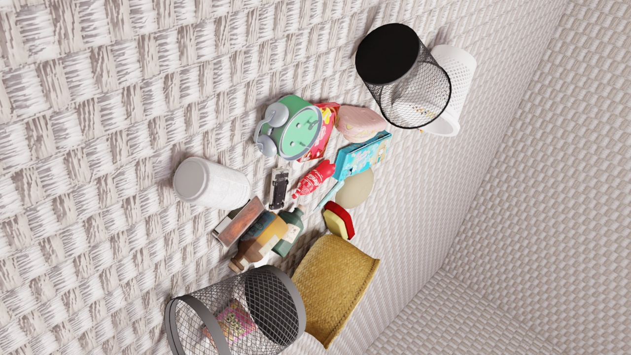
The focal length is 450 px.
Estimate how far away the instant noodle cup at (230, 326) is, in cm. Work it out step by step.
Edge pixels: (209, 340), (247, 312)
True size across the line of sight: about 11.9 cm
Size in the image = sqrt((247 - 209)^2 + (340 - 312)^2) = 47 px
Depth = focal length * true size / size in the image = 450 * 11.9 / 47 = 113.9 cm
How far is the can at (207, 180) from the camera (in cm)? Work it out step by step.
Edge pixels: (174, 173), (249, 198)
True size across the line of sight: about 13.9 cm
Size in the image = sqrt((249 - 174)^2 + (198 - 173)^2) = 79 px
Depth = focal length * true size / size in the image = 450 * 13.9 / 79 = 79.2 cm
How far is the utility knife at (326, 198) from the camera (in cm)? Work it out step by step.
Edge pixels: (342, 180), (314, 212)
True size across the line of sight: about 11.8 cm
Size in the image = sqrt((342 - 314)^2 + (212 - 180)^2) = 43 px
Depth = focal length * true size / size in the image = 450 * 11.8 / 43 = 123.5 cm
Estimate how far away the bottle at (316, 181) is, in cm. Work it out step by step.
Edge pixels: (292, 198), (333, 163)
True size across the line of sight: about 13.1 cm
Size in the image = sqrt((333 - 292)^2 + (198 - 163)^2) = 54 px
Depth = focal length * true size / size in the image = 450 * 13.1 / 54 = 109.2 cm
